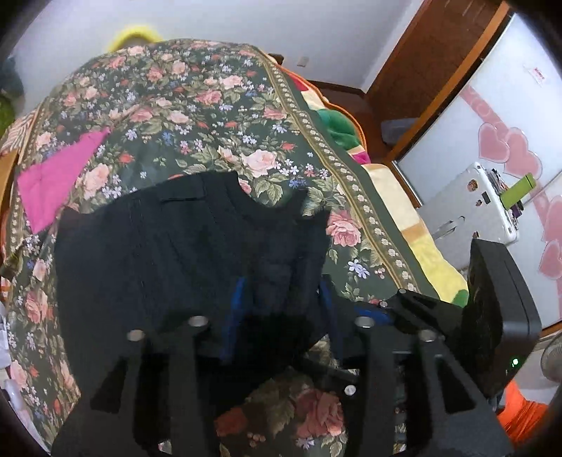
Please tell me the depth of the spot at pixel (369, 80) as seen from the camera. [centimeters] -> About 178.5 centimeters.
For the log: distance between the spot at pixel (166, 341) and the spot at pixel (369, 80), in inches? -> About 100.3 inches.
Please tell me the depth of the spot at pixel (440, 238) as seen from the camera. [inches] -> About 31.5 inches.
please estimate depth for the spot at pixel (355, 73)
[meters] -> About 1.681 meters.
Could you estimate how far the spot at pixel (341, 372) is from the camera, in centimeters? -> About 11.2 centimeters.
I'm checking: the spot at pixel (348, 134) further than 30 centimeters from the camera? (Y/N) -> Y.
